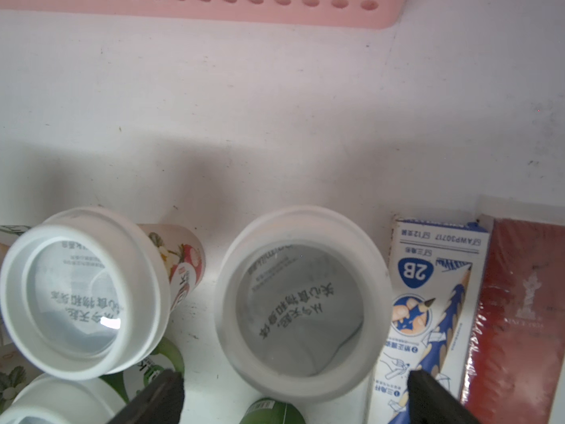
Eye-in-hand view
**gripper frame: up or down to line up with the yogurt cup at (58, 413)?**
down

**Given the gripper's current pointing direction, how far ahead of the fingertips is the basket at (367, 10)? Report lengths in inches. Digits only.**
4.2

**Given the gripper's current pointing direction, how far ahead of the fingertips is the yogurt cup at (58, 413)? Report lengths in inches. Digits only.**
0.4

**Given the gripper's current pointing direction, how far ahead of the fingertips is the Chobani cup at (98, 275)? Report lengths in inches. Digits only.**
1.4

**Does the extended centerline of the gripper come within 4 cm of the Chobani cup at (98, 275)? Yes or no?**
No

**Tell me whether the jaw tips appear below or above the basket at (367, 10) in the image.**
Below

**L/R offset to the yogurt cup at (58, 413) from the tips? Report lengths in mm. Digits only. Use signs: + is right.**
-101

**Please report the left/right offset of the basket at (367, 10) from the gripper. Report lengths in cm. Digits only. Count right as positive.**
4.0

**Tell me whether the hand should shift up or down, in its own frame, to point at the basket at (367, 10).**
up

